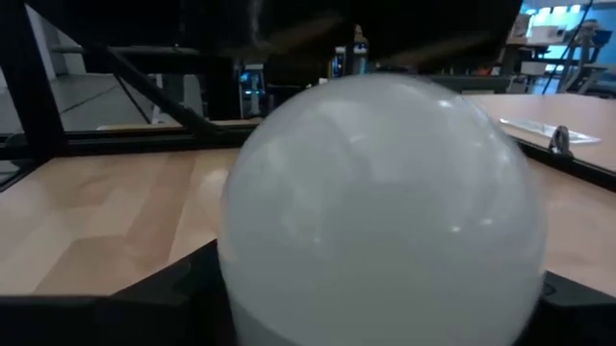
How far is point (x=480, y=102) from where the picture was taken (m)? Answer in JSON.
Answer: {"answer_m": 0.952}
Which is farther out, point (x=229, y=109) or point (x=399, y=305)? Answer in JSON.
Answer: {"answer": "point (x=229, y=109)"}
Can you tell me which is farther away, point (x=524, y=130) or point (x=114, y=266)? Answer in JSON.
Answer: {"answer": "point (x=524, y=130)"}
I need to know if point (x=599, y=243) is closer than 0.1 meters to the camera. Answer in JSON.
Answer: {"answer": false}
